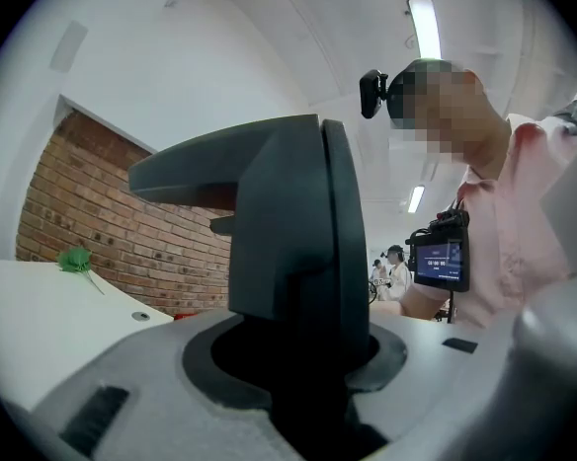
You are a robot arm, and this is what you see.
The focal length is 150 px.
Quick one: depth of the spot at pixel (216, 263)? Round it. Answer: Looks like 106 cm.
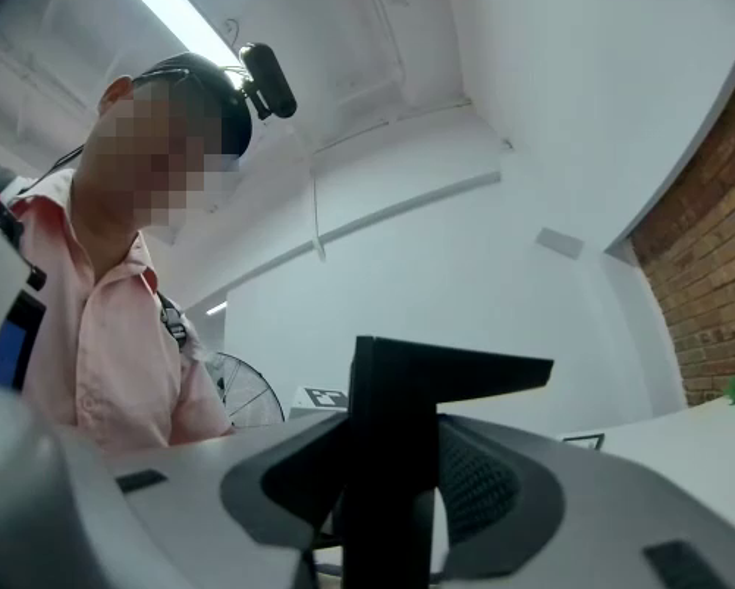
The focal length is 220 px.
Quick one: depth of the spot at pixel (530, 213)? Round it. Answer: Looks like 99 cm.
